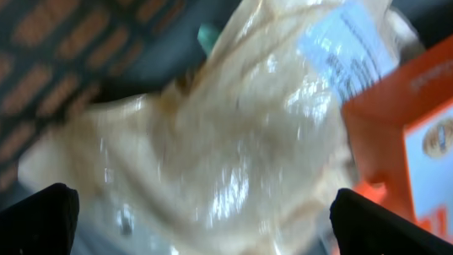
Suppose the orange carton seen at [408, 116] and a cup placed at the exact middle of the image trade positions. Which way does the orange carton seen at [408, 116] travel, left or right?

left

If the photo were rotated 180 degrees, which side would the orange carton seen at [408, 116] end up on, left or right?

left

